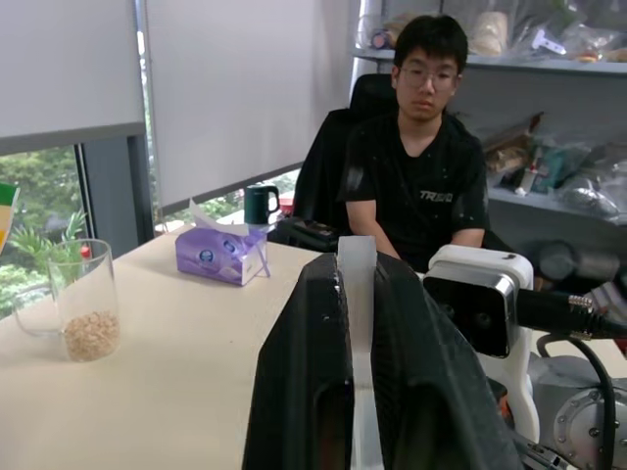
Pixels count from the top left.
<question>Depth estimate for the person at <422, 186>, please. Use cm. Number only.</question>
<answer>106.7</answer>
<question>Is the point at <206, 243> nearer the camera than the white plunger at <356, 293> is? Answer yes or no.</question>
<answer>no</answer>
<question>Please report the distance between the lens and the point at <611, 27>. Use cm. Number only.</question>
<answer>120.2</answer>
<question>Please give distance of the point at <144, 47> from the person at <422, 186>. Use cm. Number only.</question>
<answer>77.5</answer>
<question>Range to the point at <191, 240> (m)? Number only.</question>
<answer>0.602</answer>
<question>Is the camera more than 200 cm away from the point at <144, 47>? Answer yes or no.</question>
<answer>no</answer>
